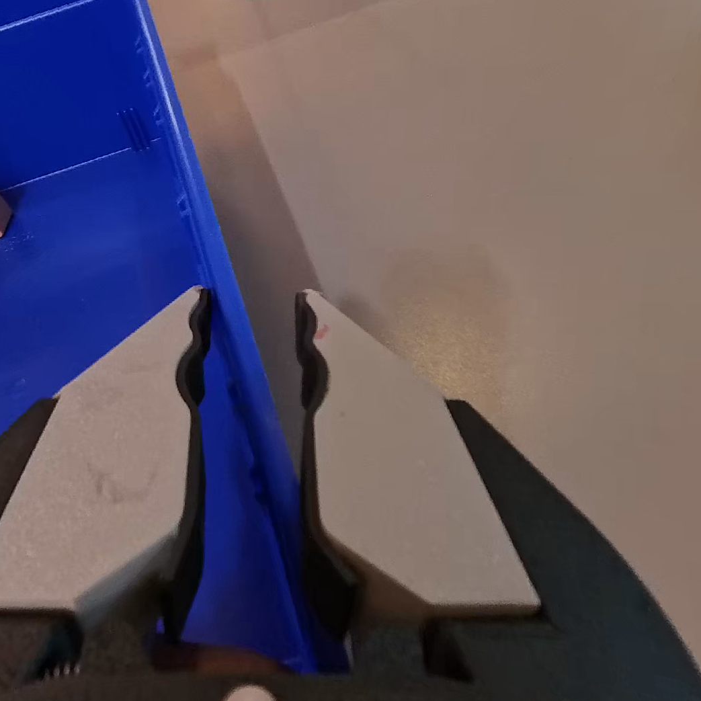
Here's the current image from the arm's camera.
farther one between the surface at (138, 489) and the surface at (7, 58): the surface at (7, 58)
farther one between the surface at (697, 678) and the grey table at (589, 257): the grey table at (589, 257)
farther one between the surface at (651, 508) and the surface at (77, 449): the surface at (651, 508)
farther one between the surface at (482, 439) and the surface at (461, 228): the surface at (461, 228)
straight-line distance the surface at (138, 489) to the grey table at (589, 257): 224 mm
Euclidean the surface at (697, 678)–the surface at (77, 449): 81 mm
